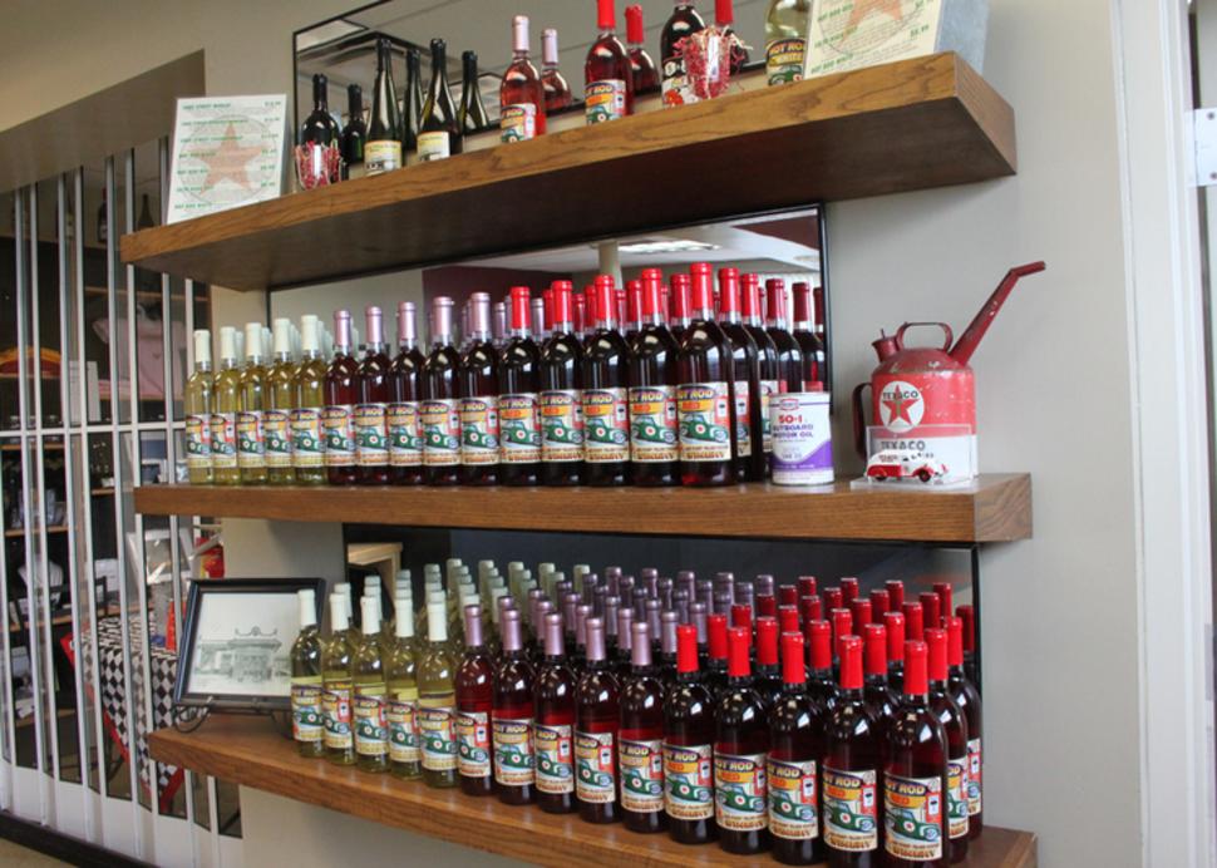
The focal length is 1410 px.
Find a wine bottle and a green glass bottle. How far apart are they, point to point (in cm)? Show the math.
Wine bottle: at (200, 412), depth ≈ 272.4 cm
Green glass bottle: at (308, 680), depth ≈ 248.0 cm
Offset in the image plane ≈ 54.2 cm
Depth offset = 272.4 − 248.0 = 24.4 cm
Distance = √(offset in the image plane² + depth offset²) = √(54.2² + 24.4²) = 59.4 cm
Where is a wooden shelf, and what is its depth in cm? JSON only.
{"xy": [617, 179], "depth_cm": 209.0}
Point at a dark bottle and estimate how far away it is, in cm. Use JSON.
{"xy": [742, 758], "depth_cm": 195.8}
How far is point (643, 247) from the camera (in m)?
2.365
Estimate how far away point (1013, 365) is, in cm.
206.5
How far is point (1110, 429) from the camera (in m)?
2.000
